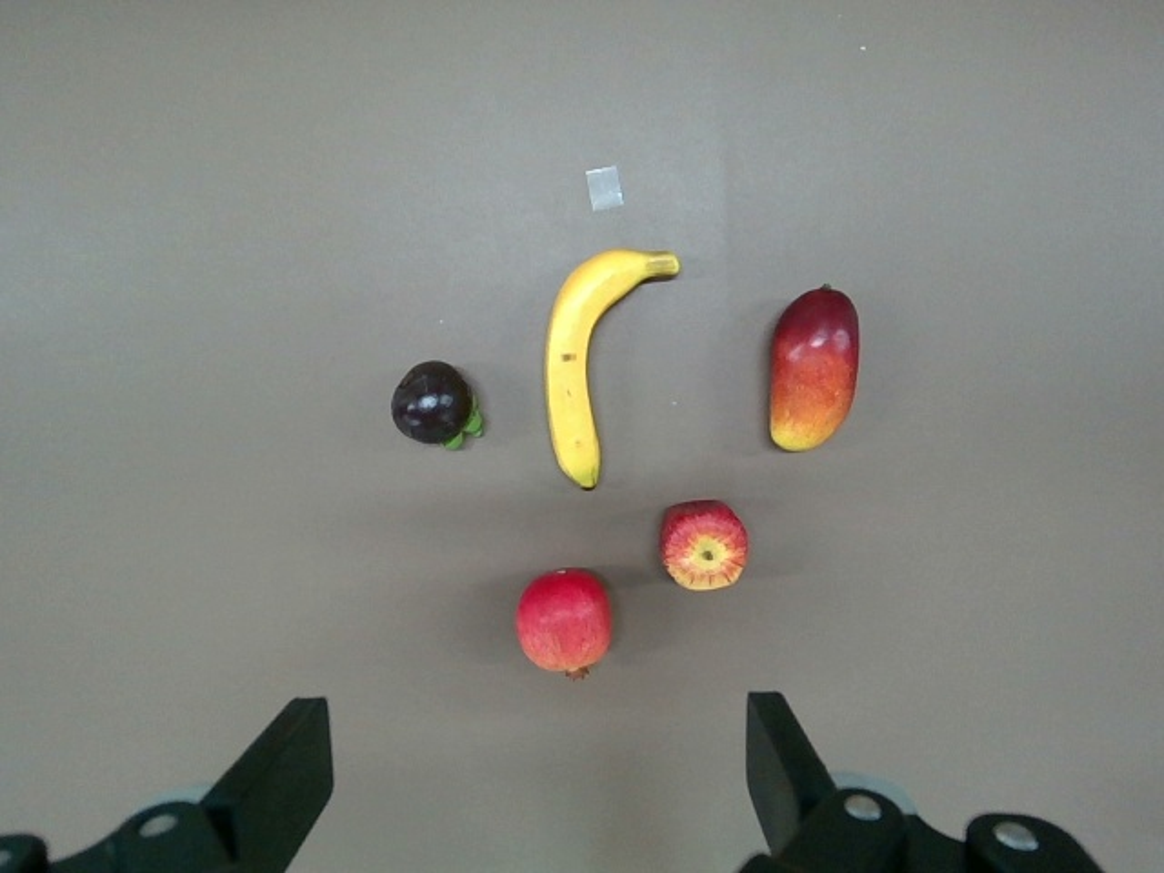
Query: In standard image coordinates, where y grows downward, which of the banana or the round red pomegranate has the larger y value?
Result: The round red pomegranate
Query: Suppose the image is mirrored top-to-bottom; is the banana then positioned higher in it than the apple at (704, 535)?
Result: No
